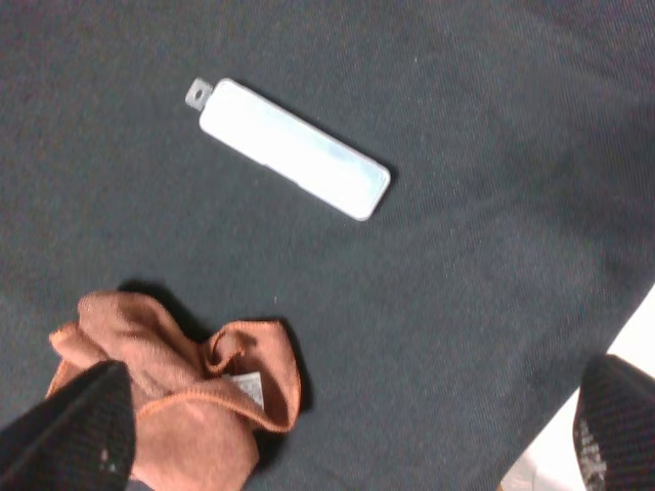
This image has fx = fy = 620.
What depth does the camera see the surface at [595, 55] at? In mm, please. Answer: 382mm
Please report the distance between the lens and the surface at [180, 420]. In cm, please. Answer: 38.0cm
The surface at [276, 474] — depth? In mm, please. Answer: 423mm
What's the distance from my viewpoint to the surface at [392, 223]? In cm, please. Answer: 40.6cm
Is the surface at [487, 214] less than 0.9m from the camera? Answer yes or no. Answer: yes
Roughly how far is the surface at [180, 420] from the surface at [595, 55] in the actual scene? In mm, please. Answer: 335mm
